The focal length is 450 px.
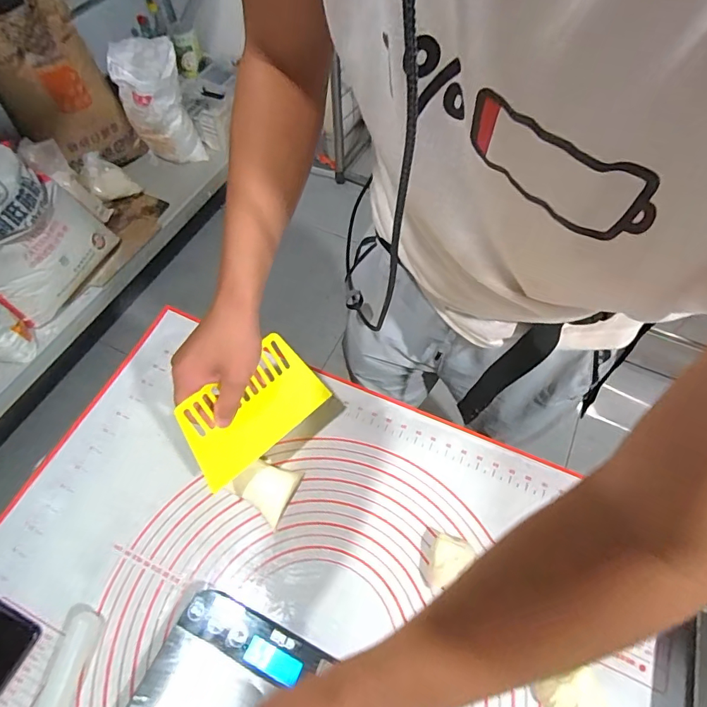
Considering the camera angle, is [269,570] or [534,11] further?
[269,570]

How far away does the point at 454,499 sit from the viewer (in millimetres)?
532

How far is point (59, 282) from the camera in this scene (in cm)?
135.6

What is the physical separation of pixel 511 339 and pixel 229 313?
28.7 centimetres

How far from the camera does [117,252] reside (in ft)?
4.984

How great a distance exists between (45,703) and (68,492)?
0.204 m

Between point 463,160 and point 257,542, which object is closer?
point 463,160

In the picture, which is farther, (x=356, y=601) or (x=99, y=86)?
(x=99, y=86)

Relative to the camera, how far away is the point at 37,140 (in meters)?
1.446

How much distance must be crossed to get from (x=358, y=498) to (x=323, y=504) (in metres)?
0.043

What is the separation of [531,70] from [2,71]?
180.2cm

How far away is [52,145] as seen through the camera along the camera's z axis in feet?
4.718

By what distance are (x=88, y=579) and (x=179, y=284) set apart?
140.4 centimetres

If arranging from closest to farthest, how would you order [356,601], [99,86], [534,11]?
[534,11], [356,601], [99,86]

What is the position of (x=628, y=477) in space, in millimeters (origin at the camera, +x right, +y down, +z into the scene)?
(142, 64, 233)

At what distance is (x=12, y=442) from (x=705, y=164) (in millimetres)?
1733

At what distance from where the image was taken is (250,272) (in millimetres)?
421

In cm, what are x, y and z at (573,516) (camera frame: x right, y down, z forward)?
(12.7, 9.4, 26.0)

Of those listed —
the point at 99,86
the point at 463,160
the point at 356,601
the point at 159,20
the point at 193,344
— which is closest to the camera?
the point at 463,160

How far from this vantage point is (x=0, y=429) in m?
1.324

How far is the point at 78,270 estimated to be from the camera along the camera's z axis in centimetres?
140.1

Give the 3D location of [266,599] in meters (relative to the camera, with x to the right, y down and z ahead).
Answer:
(-0.093, 0.265, 0.485)

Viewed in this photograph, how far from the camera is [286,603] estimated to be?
485 millimetres
